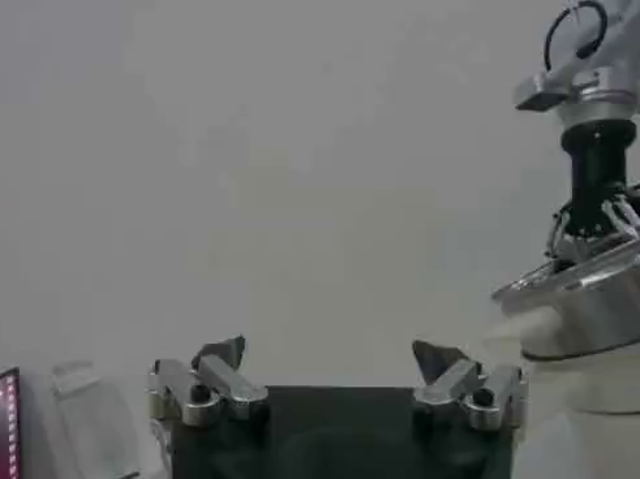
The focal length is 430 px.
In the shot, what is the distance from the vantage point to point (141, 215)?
70.5cm

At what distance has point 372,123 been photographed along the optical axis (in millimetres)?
720

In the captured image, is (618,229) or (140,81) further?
(140,81)

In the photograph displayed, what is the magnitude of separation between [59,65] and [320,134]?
46.6cm

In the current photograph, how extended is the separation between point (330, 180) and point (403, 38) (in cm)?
27.6

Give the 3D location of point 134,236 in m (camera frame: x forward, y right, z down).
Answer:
(0.703, -0.307, -0.006)

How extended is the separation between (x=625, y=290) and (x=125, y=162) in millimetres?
698

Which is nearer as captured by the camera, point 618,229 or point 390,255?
point 618,229

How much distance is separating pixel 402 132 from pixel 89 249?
55.7cm

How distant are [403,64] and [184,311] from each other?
0.551 meters

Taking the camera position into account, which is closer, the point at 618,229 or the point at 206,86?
the point at 618,229

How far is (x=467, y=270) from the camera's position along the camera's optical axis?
696mm

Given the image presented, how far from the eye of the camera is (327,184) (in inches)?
27.82

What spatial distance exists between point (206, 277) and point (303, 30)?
0.443m

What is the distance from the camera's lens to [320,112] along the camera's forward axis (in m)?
0.716

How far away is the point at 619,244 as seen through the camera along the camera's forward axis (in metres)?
0.416

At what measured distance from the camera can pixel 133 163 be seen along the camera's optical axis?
711 mm

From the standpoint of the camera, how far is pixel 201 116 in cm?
71.4

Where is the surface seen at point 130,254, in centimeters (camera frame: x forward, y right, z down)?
(70.1, -31.3, 2.5)

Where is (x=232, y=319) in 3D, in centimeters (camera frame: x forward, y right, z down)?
(68.7, -14.1, 12.9)

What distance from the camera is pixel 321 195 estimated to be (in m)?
0.704
